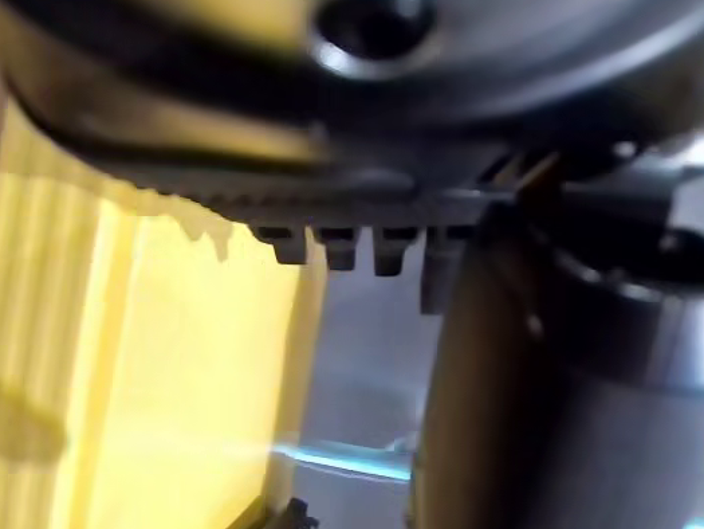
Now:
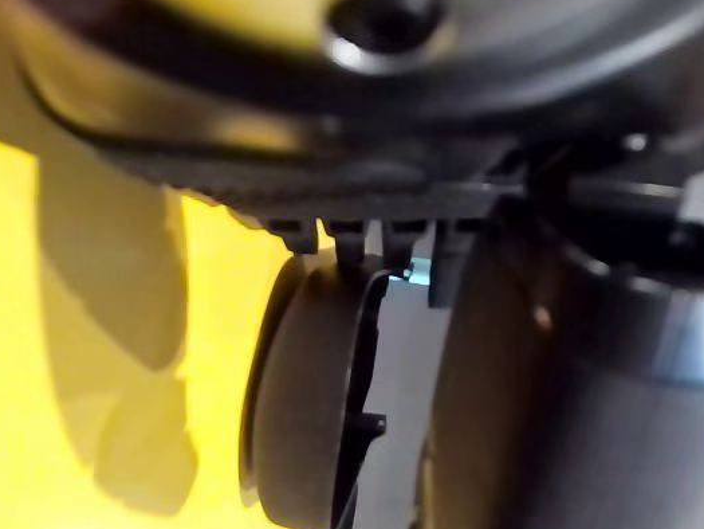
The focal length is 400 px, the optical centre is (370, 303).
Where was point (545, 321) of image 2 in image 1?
on the gripper
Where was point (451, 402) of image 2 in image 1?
on the gripper
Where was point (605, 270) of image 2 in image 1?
on the gripper
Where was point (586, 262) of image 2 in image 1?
on the gripper
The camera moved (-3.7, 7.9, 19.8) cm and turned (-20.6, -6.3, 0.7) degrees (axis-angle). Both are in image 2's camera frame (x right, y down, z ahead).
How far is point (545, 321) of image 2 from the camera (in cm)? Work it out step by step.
Same point in image 1: it moves with the camera, so can't triangulate
Estimated depth ≈ 5.2 cm
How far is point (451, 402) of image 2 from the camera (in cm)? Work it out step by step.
Same point in image 1: it moves with the camera, so can't triangulate
Estimated depth ≈ 6.9 cm
